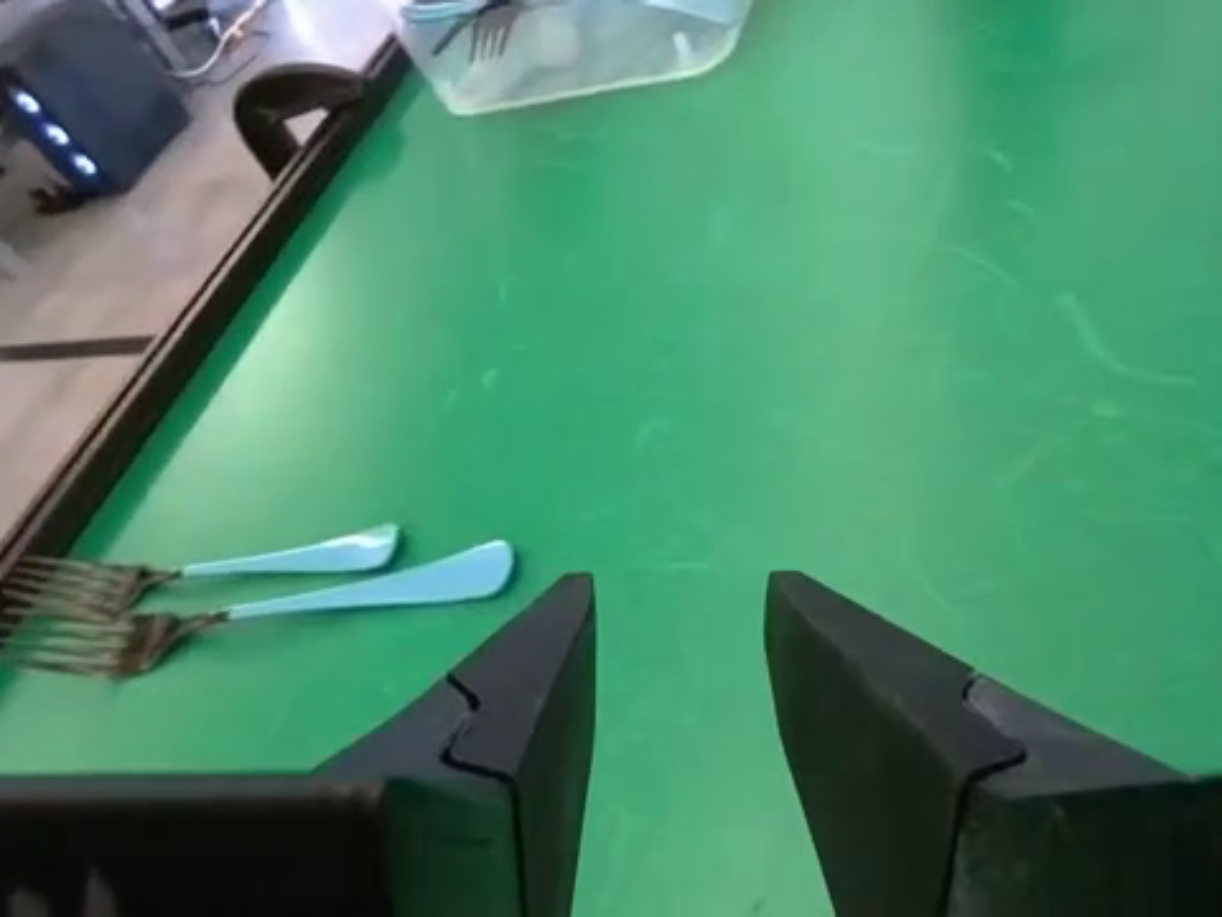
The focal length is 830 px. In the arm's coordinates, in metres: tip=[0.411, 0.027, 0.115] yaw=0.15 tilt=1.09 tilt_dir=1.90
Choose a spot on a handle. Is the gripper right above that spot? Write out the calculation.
Handle: at (462, 576)
Where the gripper would land: (807, 856)
Error right in the picture ≈ -0.100 m
Error up in the picture ≈ 0.096 m
Picture right, in the arm's axes = (cos(yaw), sin(yaw)) = (cos(0.15), sin(0.15)) = (0.989, 0.149)
Picture up, in the arm's axes = (-sin(yaw), cos(yaw)) = (-0.149, 0.989)
Move = error right × picture right + error up × picture up = -0.100 × (0.989, 0.149) + 0.096 × (-0.149, 0.989) = (-0.113, 0.080) m
Goal = tip + move = (0.411, 0.027) + (-0.113, 0.080) = (0.298, 0.107) m
Distance to move = √((-0.113)² + 0.080²) = 0.138 m
Lined up (within 0.02 m)? 0.138 ≥ 0.02, so no
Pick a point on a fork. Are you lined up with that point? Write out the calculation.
Fork: at (72, 645)
Where the gripper would land: (807, 856)
Error right in the picture ≈ -0.277 m
Error up in the picture ≈ 0.102 m
Picture right, in the arm's axes = (cos(yaw), sin(yaw)) = (cos(0.15), sin(0.15)) = (0.989, 0.149)
Picture up, in the arm's axes = (-sin(yaw), cos(yaw)) = (-0.149, 0.989)
Move = error right × picture right + error up × picture up = -0.277 × (0.989, 0.149) + 0.102 × (-0.149, 0.989) = (-0.289, 0.060) m
Goal = tip + move = (0.411, 0.027) + (-0.289, 0.060) = (0.122, 0.087) m
Distance to move = √((-0.289)² + 0.060²) = 0.295 m
Lined up (within 0.02 m)? 0.295 ≥ 0.02, so no
